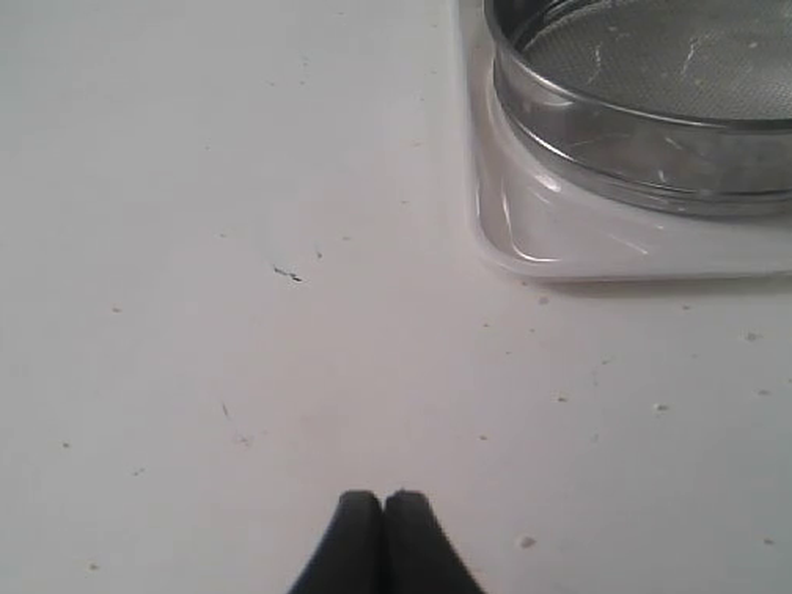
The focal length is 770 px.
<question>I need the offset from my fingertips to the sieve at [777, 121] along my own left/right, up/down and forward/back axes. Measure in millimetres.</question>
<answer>140 mm to the right, 48 mm up, 182 mm forward.</answer>
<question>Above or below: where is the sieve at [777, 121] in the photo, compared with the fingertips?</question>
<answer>Above.</answer>
